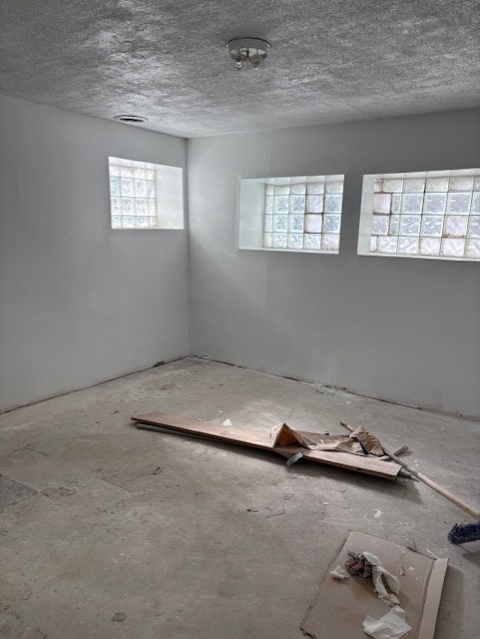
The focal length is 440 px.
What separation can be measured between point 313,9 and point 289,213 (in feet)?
10.7

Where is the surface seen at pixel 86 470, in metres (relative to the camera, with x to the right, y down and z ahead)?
(-1.09, 1.07, 3.14)

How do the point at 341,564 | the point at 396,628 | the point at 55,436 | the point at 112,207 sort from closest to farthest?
the point at 396,628 → the point at 341,564 → the point at 55,436 → the point at 112,207

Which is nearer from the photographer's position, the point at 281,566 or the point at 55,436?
the point at 281,566

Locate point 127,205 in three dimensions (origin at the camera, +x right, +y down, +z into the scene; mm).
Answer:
(-1338, -1356, 5270)

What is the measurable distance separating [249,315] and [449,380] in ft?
7.59

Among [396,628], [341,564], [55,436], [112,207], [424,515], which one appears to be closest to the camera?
[396,628]

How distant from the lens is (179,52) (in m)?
2.62

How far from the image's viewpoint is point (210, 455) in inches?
134

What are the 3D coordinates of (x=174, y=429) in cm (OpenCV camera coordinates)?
(-56, 93, 375)

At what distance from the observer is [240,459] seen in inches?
132

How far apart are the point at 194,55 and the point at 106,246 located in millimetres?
2547

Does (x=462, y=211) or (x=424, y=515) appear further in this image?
(x=462, y=211)

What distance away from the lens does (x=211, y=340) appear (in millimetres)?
5863

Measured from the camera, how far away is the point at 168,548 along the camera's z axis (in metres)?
2.39

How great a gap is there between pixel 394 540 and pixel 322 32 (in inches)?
110

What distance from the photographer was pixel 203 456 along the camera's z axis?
3385mm

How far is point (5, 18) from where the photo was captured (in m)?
2.19

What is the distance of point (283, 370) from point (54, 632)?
3.71 meters

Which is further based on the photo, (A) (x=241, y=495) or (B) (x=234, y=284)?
(B) (x=234, y=284)

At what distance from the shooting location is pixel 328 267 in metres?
4.76

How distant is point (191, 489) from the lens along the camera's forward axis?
2939 mm

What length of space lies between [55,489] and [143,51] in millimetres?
2782
